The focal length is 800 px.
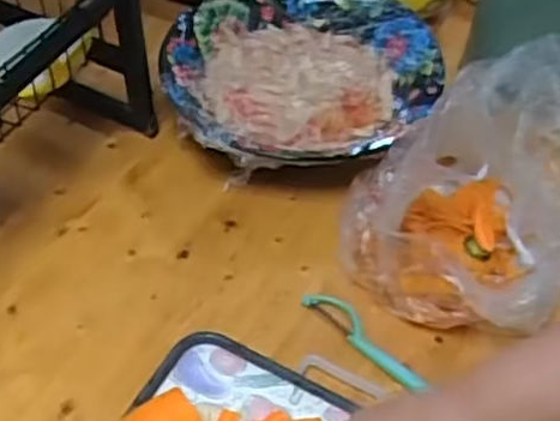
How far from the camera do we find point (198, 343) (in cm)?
71.7

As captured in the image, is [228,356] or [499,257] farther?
[499,257]

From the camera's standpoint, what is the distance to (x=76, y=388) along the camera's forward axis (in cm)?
70.7

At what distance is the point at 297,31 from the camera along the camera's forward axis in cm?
94.9

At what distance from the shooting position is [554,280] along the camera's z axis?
2.287ft

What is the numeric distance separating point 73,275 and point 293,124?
0.272m

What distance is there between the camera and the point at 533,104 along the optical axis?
2.798 feet

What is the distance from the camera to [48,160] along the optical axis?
88.8 cm

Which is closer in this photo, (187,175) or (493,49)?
(187,175)

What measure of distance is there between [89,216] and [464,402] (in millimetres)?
470

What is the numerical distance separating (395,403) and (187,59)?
0.501 m

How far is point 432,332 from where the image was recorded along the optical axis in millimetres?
754

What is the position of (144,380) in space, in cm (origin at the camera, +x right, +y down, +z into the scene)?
(-12.3, 15.5, 71.4)

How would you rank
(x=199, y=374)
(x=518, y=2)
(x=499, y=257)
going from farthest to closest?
1. (x=518, y=2)
2. (x=499, y=257)
3. (x=199, y=374)

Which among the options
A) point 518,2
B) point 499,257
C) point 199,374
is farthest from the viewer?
point 518,2

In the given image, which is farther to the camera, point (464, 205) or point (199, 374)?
point (464, 205)

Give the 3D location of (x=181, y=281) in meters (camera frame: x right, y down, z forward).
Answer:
(-0.097, 0.070, 0.782)

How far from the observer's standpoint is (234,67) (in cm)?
90.5

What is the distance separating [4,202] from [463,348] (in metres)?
0.495

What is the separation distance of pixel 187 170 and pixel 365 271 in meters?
0.235

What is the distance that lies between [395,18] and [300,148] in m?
0.202

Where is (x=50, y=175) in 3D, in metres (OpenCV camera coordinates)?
(-0.252, -0.038, 0.871)

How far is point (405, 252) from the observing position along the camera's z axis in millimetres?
742
